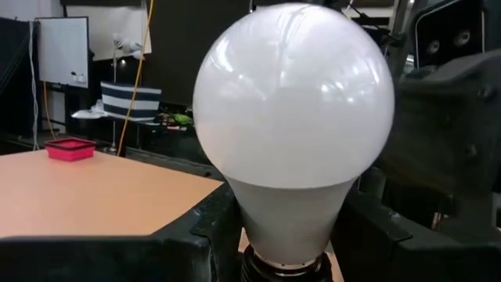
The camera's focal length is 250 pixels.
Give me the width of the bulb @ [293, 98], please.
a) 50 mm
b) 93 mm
a

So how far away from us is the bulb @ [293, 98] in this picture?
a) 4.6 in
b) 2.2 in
b

